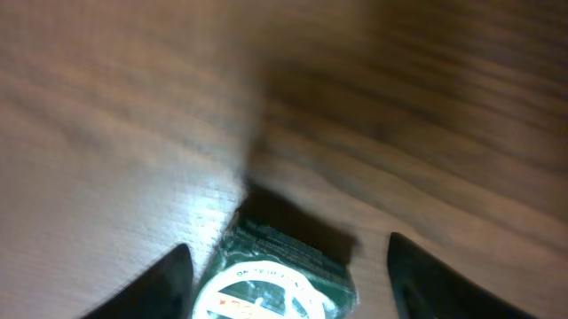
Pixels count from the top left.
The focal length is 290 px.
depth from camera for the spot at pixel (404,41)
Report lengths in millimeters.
around 129 mm
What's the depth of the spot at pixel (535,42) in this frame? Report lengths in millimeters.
around 129 mm
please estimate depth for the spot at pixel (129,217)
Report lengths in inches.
around 5.6 in
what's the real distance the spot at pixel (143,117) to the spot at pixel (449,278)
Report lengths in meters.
around 0.132 m
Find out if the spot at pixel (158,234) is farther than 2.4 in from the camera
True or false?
true
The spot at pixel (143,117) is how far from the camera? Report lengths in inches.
around 5.3 in
